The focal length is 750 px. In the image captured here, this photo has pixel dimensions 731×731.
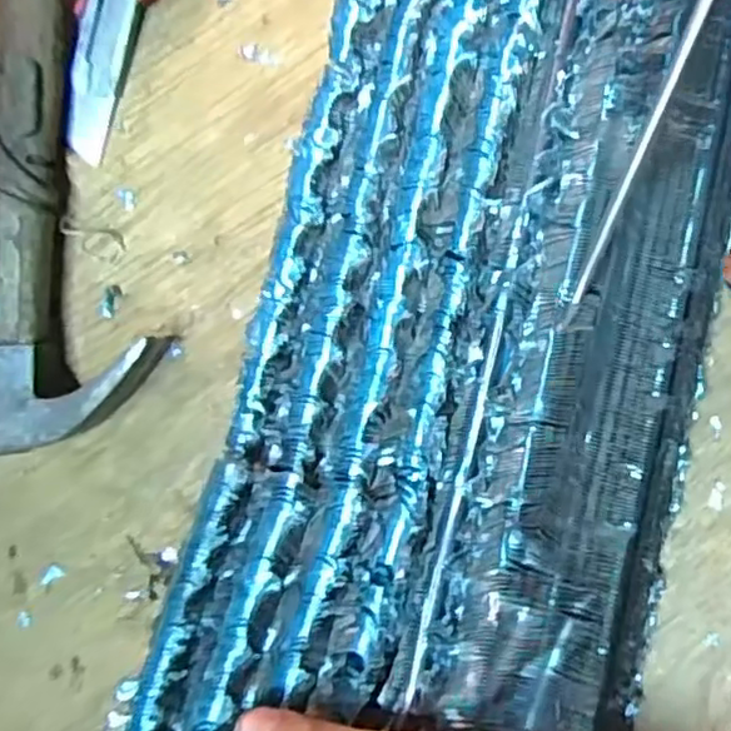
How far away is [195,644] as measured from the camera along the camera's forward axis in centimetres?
28.5

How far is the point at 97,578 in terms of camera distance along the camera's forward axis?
0.328 meters

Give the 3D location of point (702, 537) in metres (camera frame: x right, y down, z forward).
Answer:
(0.134, 0.067, 0.289)

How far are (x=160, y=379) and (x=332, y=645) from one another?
12.1cm

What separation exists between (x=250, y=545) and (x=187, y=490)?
51mm

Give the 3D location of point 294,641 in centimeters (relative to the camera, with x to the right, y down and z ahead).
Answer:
(-2.0, 9.3, 29.0)

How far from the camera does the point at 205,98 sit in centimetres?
31.6

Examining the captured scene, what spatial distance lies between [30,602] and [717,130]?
1.041 feet

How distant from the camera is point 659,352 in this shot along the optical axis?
261 mm

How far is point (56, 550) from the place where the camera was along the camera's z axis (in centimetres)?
33.0

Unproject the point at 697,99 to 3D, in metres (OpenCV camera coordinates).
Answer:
(0.125, -0.100, 0.253)

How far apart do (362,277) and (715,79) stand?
15.4cm

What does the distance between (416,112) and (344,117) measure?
2.7 centimetres

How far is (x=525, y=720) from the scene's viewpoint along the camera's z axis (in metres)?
0.271

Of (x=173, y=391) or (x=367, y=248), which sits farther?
(x=173, y=391)

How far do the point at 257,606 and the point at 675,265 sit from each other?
187 millimetres

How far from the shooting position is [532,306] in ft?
0.883

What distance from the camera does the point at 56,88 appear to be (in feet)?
1.020

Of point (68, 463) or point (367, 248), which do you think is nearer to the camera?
point (367, 248)

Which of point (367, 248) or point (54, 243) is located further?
point (54, 243)

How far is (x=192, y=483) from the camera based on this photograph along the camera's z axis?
1.051 ft
